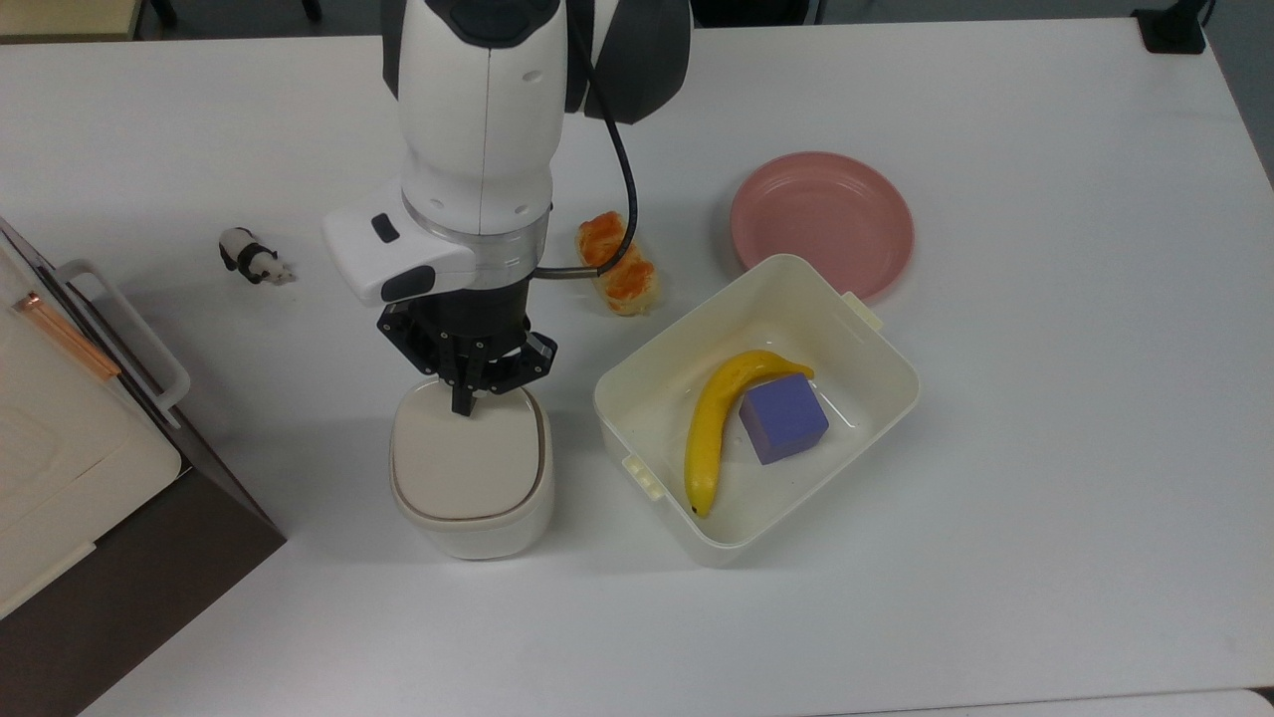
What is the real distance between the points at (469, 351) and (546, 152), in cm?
20.2
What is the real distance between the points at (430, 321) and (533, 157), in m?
0.16
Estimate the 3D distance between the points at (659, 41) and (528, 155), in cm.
11.4
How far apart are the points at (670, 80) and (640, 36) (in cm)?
3.6
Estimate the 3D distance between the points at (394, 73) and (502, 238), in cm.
10.8
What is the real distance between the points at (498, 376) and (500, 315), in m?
0.09
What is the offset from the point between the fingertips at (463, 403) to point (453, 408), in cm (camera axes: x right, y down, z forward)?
-0.5, 0.3, -1.2
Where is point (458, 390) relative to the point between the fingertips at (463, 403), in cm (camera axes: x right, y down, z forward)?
0.3, -1.1, -3.2
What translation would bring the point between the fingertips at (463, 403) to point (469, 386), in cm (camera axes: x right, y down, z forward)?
1.3, -1.5, -4.2
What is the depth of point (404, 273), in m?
0.49
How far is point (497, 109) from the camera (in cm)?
42.8
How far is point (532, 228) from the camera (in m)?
0.51
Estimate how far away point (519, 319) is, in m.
0.59
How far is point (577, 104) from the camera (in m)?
0.54
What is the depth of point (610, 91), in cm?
52.5
